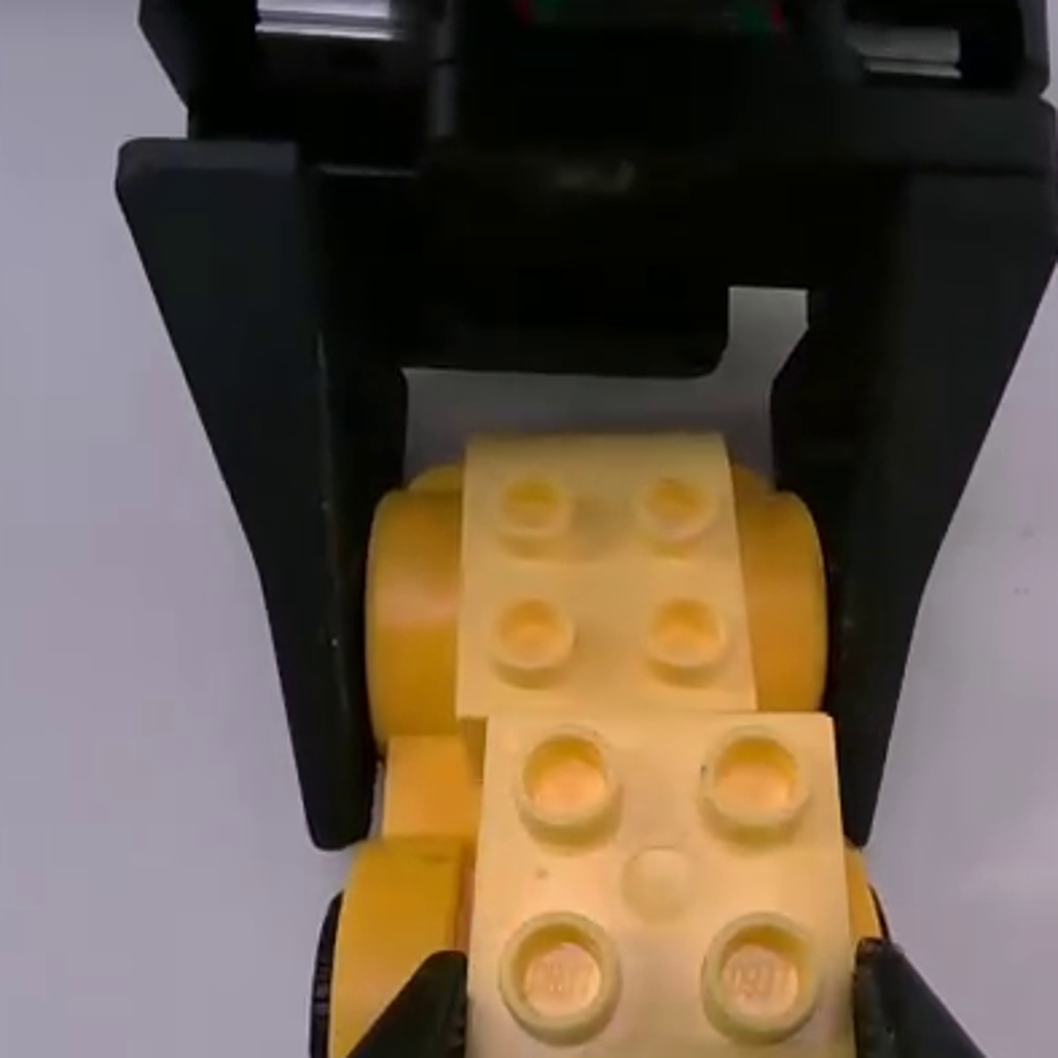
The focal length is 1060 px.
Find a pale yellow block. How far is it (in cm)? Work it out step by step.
Pixel: (661, 1045)
Edges: (471, 984), (847, 984)
Size in pixels = 847 - 471 = 376 px
Physical size ~ 3.1 cm
Distance = focal length * physical size / size in pixels = 1060 * 3.1 / 376 = 8.7 cm
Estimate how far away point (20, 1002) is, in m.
0.132
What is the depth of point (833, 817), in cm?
9.4
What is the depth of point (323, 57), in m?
0.110
